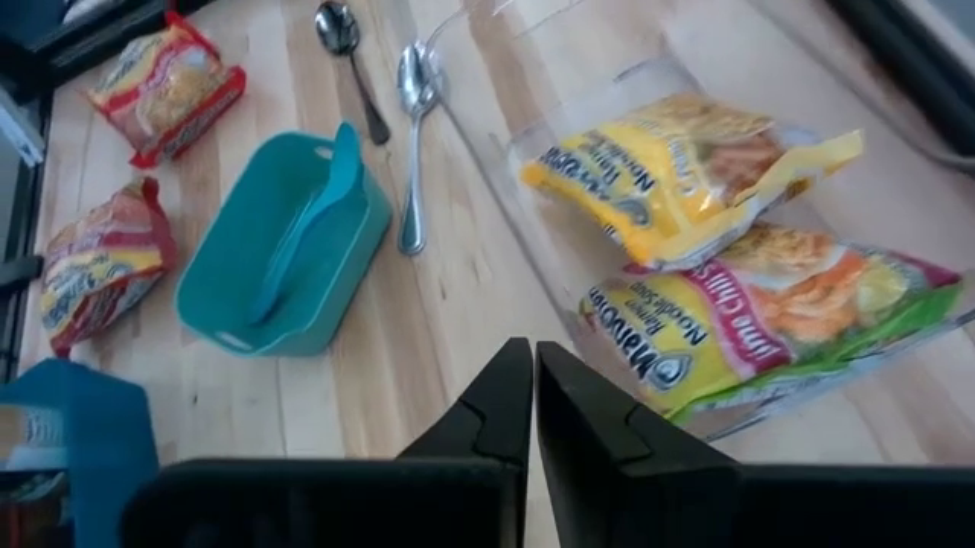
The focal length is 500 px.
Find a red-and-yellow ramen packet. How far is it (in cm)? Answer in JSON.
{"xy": [110, 256], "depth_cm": 39.4}
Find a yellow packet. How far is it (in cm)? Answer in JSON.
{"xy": [689, 166], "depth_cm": 23.2}
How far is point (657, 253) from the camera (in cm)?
22.4
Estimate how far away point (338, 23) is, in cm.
45.2
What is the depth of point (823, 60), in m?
0.315
